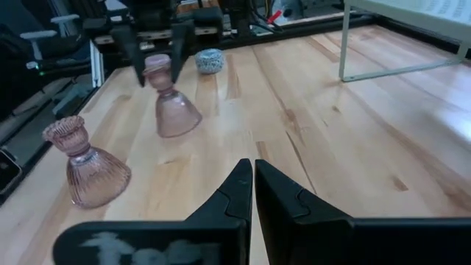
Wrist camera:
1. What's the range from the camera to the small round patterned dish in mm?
502
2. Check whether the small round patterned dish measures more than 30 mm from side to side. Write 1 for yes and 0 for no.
1
